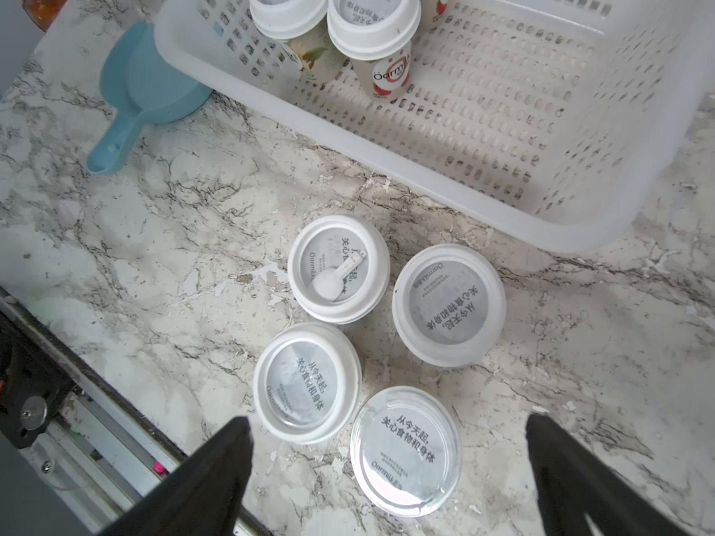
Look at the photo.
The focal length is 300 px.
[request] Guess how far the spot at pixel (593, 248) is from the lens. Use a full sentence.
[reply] The photo places the spot at pixel (593, 248) at a depth of 5.5 in.
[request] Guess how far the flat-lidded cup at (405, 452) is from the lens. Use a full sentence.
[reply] The photo places the flat-lidded cup at (405, 452) at a depth of 7.3 in.
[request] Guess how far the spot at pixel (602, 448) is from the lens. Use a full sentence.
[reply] The photo places the spot at pixel (602, 448) at a depth of 8.2 in.
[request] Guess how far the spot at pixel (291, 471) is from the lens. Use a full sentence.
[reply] The photo places the spot at pixel (291, 471) at a depth of 10.3 in.
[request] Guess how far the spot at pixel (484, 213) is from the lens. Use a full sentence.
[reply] The photo places the spot at pixel (484, 213) at a depth of 6.1 in.
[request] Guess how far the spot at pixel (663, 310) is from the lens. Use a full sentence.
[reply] The photo places the spot at pixel (663, 310) at a depth of 8.3 in.
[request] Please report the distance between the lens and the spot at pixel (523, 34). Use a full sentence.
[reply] The spot at pixel (523, 34) appears at a camera distance of 10.7 in.
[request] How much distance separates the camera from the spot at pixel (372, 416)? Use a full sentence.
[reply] The scene depth at the spot at pixel (372, 416) is 7.6 in.
